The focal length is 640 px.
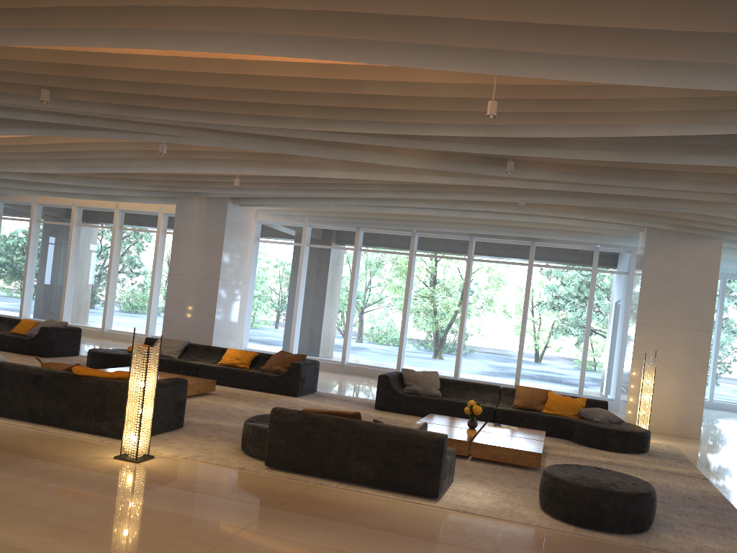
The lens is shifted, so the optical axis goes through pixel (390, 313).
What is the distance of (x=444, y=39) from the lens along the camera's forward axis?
15.3 feet

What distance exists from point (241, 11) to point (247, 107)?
2.22 m

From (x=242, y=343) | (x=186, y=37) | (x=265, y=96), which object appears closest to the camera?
(x=186, y=37)

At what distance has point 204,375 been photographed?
11.0 m

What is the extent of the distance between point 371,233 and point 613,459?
8.83 m

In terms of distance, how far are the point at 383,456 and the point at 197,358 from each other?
696cm

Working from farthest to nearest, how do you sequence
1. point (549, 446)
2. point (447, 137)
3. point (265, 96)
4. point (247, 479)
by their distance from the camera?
point (549, 446), point (447, 137), point (265, 96), point (247, 479)

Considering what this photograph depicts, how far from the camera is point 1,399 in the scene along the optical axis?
22.2 feet

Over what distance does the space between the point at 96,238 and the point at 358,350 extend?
815cm

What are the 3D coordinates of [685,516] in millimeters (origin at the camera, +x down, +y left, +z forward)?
(1891, -2745, 5941)

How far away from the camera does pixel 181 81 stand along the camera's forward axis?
22.2 feet

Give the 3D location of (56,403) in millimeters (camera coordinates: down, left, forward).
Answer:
(931, 3450, 6590)

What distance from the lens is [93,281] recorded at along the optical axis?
57.5ft

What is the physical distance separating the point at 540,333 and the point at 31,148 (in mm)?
10870

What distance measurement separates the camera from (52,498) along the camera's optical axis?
15.0 ft

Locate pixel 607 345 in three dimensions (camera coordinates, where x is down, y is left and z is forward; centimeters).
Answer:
(70, -475, 1400)

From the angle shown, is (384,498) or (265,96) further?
(265,96)

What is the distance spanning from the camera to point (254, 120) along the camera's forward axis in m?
7.19

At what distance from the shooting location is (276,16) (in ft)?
15.8

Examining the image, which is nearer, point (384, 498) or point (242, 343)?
point (384, 498)

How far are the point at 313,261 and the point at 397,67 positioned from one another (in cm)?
992

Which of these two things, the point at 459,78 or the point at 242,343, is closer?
the point at 459,78

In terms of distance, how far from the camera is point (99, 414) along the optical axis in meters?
6.45
